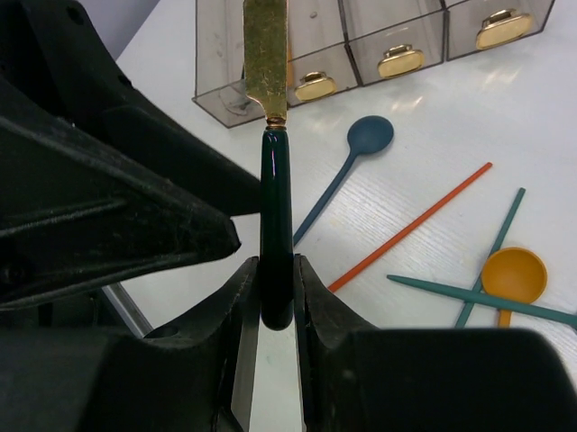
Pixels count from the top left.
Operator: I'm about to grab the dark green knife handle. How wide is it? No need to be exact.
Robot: 12 mm
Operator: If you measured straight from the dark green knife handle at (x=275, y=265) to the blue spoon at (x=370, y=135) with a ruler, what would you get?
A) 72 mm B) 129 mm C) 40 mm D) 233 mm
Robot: D)
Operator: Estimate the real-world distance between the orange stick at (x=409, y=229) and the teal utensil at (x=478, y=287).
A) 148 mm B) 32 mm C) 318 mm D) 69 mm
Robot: D)
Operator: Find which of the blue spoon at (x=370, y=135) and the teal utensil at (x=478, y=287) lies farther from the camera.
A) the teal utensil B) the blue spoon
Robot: B)
